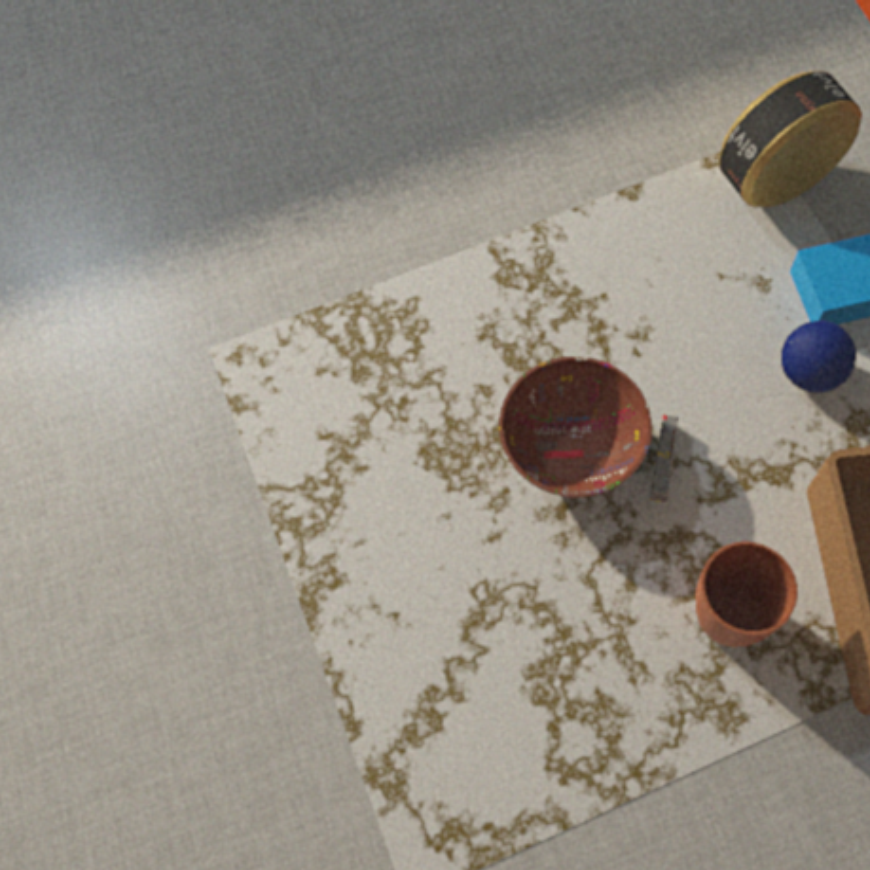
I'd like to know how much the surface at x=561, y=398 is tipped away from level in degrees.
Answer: 50
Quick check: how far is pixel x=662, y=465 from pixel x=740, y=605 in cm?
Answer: 9.0
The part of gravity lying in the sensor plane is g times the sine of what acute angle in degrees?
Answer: 24
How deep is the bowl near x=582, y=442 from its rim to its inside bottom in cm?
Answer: 3.1
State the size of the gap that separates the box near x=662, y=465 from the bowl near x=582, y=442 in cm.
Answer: 1.5
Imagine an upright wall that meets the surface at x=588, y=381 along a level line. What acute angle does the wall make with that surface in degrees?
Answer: 31
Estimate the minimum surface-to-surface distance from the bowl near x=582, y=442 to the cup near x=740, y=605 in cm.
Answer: 6.5
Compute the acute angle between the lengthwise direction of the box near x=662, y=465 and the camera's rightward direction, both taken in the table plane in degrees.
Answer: 78
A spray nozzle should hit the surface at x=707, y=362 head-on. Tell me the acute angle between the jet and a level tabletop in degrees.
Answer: 90
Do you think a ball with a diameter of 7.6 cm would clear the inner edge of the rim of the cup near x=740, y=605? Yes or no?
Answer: no
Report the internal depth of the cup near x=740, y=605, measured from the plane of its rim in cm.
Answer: 5.9
